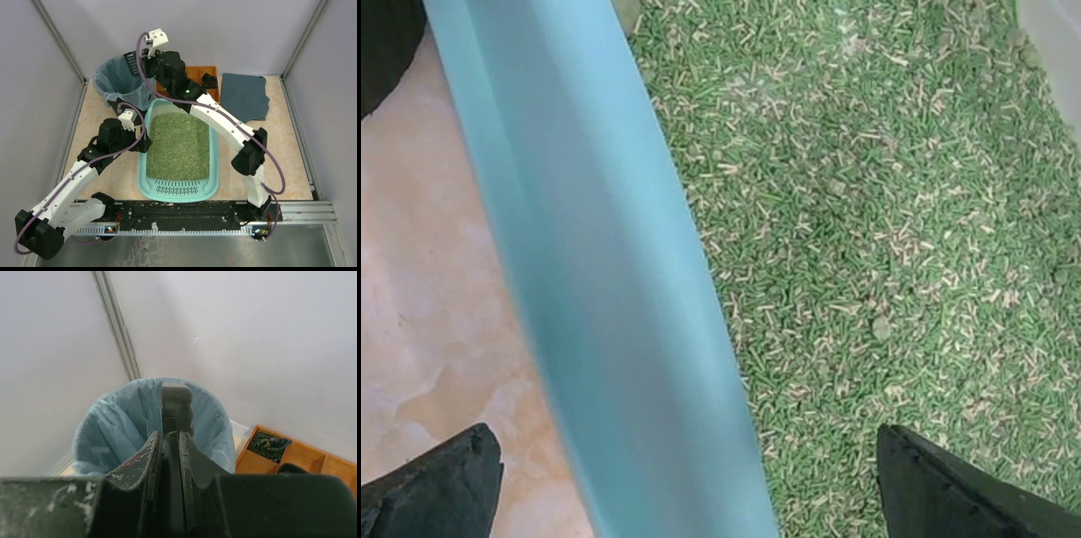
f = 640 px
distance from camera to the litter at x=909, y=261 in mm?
300 millimetres

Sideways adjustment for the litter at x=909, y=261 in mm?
right: 102 millimetres

